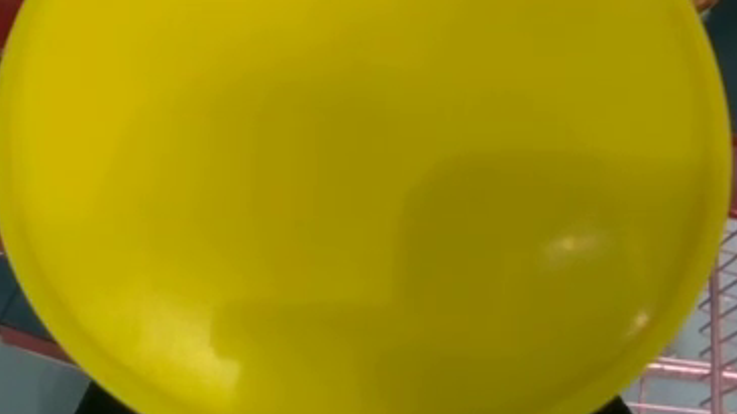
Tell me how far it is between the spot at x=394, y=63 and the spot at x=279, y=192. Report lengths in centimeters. 1.9 cm
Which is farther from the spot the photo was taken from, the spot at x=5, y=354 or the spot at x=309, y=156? the spot at x=5, y=354
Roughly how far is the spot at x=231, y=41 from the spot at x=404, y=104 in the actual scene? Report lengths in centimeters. 2.1 cm
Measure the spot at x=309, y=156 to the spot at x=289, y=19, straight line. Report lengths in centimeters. 1.7 cm
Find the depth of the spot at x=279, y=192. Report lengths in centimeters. 7.0 cm
